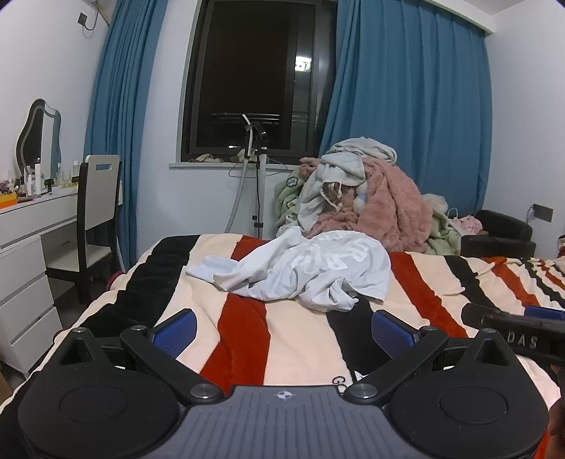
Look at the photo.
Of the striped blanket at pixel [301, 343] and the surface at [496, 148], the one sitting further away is the surface at [496, 148].
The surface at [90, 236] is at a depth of 1.6 metres.
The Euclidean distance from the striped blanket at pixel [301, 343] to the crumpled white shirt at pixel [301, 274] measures 0.2 metres.
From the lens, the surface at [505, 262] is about 0.7 metres away.
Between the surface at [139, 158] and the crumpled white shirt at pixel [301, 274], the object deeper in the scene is the surface at [139, 158].
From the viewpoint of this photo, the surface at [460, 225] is 1.5 metres away.
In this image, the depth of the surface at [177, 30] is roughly 1.5 metres.
